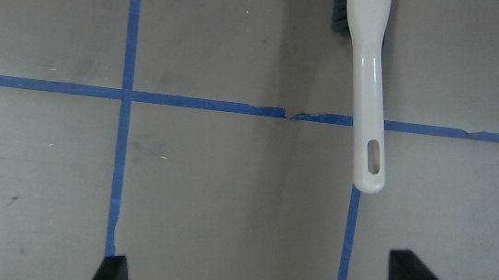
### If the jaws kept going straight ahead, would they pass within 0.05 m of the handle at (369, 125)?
No

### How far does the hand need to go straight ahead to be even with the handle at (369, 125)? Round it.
I'd say 0.19 m.

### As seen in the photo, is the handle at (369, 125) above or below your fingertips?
In the photo, the handle at (369, 125) is above the fingertips.

